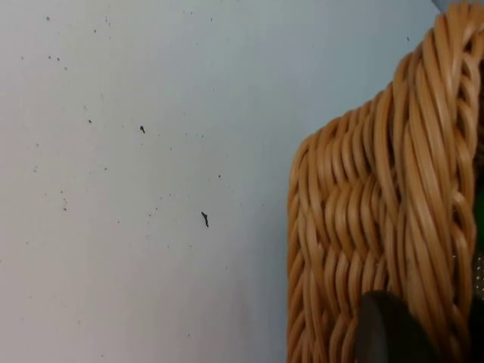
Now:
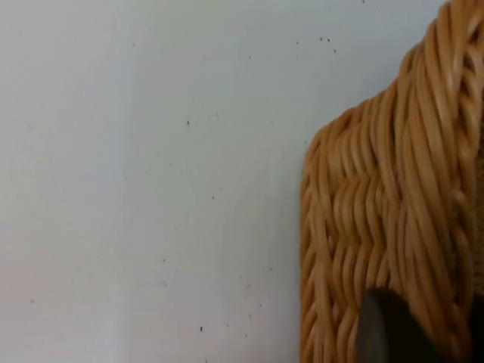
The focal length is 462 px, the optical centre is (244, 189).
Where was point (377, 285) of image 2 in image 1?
moved
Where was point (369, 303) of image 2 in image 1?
on the gripper
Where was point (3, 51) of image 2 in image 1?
out of view
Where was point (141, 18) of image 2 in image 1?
out of view
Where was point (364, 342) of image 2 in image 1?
on the gripper
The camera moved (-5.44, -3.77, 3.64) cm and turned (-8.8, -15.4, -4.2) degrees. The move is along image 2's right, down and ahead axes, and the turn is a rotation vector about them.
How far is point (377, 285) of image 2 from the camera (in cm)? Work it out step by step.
Match in image 1: it moved, so can't triangulate
Depth by eye ≈ 13.0 cm
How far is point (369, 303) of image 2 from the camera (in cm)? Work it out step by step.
Match in image 1: it moves with the camera, so can't triangulate
Depth by eye ≈ 11.0 cm
